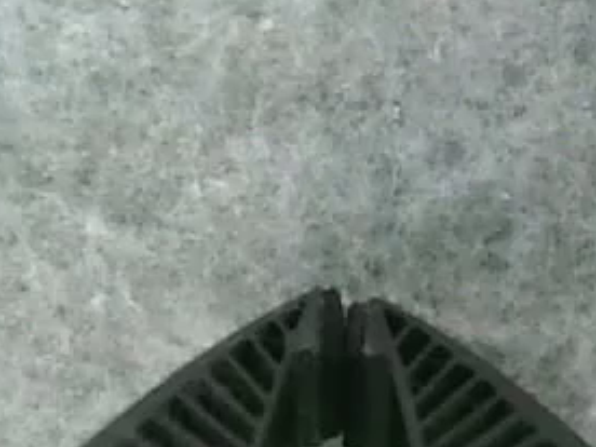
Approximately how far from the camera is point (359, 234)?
0.14 metres

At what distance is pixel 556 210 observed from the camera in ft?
0.45

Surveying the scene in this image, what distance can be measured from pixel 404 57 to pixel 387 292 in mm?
34

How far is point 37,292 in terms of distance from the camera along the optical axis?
139 millimetres

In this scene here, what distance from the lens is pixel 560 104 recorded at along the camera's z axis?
137 millimetres

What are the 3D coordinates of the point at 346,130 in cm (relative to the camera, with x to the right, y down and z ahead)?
(0.7, -1.3, 13.9)

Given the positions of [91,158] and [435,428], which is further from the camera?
[91,158]

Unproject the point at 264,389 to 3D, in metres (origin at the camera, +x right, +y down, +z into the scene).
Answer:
(-0.004, 0.019, 0.115)

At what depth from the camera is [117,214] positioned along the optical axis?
0.14m

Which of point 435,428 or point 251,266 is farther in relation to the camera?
point 251,266

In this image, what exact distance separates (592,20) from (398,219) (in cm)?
4.1

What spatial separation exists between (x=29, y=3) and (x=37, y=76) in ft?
0.04

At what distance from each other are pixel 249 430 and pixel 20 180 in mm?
54

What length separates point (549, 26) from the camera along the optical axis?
138 millimetres

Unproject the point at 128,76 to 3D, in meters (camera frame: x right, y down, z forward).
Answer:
(-0.024, -0.021, 0.141)

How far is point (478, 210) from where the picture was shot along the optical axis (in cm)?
13.7

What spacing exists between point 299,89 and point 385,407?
4.8 centimetres

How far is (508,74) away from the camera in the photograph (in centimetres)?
13.8

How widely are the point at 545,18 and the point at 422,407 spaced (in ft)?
0.20

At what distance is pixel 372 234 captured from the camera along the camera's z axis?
0.14 meters
